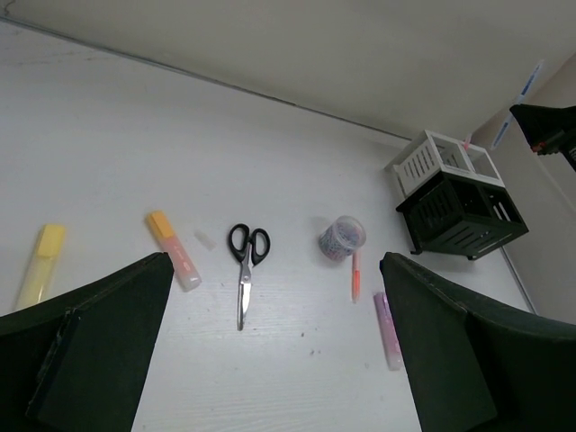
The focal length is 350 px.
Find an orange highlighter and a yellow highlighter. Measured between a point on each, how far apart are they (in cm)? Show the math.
Orange highlighter: pixel (186, 274), depth ≈ 45.1 cm
Yellow highlighter: pixel (42, 263), depth ≈ 38.5 cm
Difference in the image plane ≈ 14.2 cm
Depth difference = 45.1 − 38.5 = 6.6 cm
Total distance = √(difference in the image plane² + depth difference²) = √(14.2² + 6.6²) = 15.7 cm
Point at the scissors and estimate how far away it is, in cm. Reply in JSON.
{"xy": [247, 252], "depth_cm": 51.4}
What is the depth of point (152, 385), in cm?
37.9
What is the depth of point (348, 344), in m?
0.513
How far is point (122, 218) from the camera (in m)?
0.462
